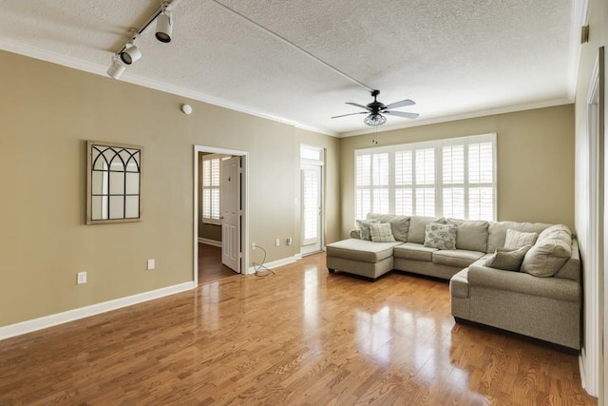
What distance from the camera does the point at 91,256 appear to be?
3.41 metres

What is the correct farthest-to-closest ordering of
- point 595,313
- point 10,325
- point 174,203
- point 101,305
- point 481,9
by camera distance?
point 174,203, point 101,305, point 10,325, point 481,9, point 595,313

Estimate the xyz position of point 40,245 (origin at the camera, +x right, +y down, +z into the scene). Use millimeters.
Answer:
(-2723, 442, 3062)

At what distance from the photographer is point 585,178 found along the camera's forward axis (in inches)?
93.6

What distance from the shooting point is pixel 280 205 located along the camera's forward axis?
5730mm

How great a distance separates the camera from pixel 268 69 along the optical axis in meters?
3.48

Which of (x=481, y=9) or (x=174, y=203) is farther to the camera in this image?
(x=174, y=203)

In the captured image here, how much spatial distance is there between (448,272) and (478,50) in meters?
3.09

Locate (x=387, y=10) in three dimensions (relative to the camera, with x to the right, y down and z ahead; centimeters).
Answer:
(66, -153, 236)

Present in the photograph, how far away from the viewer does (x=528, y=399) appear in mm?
2010

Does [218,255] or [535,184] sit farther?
[218,255]

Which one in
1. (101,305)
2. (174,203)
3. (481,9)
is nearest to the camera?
(481,9)

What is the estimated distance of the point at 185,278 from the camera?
4.29 meters

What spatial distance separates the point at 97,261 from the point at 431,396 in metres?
3.63

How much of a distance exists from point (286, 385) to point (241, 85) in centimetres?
351

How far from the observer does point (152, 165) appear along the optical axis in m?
3.89

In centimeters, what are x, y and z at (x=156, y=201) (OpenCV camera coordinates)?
(-197, -3, 395)

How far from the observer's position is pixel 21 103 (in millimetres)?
2941

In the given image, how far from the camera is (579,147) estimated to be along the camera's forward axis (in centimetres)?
332

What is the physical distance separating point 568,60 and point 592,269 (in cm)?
255

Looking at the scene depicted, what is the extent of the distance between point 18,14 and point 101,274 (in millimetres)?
2599

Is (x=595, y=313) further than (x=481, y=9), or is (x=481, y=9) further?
(x=481, y=9)

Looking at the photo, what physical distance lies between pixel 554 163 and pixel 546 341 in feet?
10.5
